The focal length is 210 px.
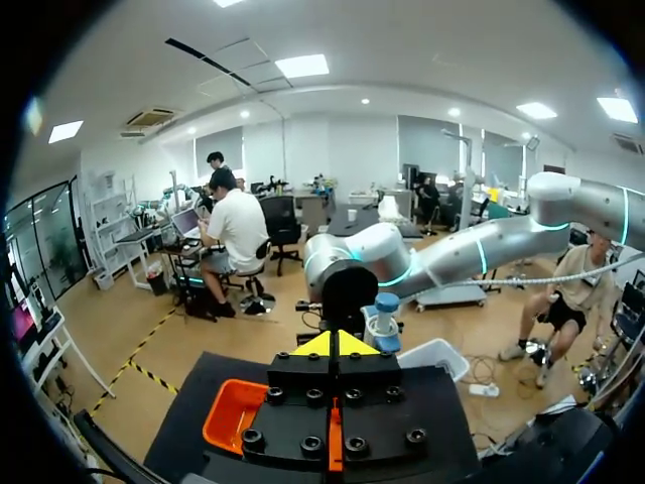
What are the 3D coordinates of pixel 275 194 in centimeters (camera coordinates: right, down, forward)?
(-106.0, -108.3, 381.4)

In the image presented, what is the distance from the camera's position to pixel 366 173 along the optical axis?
4595 millimetres

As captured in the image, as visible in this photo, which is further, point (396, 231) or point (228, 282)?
point (228, 282)

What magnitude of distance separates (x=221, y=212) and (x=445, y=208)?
391.2 centimetres

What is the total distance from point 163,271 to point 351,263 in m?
2.90

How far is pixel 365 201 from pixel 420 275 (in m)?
2.82

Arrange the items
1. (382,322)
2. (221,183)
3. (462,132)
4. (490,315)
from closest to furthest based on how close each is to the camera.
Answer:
(382,322), (221,183), (490,315), (462,132)

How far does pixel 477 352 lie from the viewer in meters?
1.24

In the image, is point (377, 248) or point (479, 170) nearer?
point (377, 248)

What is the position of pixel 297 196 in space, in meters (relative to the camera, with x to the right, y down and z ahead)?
(-0.596, -0.966, 3.589)

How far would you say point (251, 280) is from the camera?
6.326ft

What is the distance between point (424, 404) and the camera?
356 millimetres

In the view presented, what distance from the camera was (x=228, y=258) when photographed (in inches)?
63.72

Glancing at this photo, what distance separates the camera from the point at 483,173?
4.37 m

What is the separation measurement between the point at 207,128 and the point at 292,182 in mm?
2540

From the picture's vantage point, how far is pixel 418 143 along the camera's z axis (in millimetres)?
4307

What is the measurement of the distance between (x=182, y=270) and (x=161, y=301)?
3.051 ft

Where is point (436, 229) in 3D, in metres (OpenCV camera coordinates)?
(2.213, -0.478, 4.142)

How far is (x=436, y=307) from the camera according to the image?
72.18 inches

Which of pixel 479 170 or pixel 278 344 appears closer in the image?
pixel 278 344

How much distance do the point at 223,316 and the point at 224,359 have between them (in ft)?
5.03

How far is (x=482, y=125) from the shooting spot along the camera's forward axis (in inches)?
138.07

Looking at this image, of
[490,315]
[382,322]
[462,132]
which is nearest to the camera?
[382,322]
